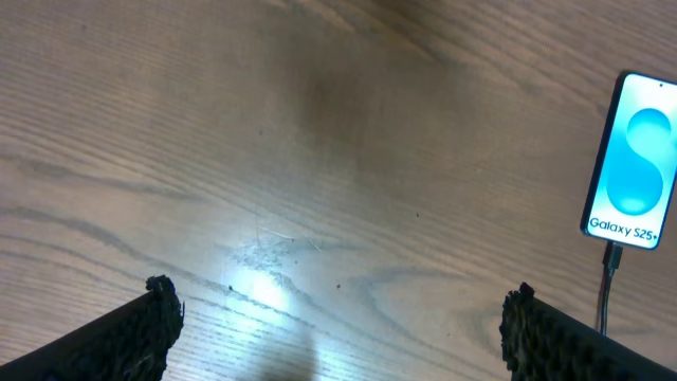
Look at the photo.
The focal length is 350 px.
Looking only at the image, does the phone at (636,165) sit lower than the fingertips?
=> no
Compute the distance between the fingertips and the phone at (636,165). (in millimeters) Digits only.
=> 367
